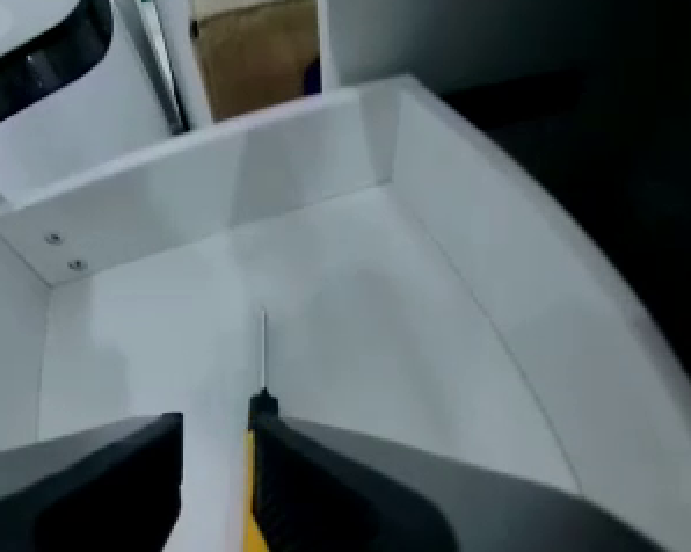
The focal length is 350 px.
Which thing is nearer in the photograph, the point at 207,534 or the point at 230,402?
the point at 207,534

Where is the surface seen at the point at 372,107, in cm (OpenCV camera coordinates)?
(2.2, -11.0, 22.5)

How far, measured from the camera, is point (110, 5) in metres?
0.431

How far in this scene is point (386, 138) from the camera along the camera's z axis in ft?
0.815

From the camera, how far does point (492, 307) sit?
22.2cm

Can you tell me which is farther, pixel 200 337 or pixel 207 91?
pixel 207 91

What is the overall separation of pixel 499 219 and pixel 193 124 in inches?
31.57

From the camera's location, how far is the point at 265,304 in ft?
0.723

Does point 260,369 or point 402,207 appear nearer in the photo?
point 260,369

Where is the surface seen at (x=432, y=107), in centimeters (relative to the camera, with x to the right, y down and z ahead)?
(5.8, -10.0, 21.0)

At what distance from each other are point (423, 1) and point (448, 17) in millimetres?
28

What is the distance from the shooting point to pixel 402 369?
207mm

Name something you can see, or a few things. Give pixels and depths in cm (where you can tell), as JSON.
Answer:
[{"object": "yellow screwdriver", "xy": [260, 543]}, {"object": "open drawer", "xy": [165, 242], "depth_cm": 22.9}]

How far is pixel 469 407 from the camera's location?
0.199 m

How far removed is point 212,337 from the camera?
20.5 cm

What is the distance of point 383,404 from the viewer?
7.71 inches

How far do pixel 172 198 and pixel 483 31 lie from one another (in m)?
0.267

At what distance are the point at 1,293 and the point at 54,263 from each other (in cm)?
5.0
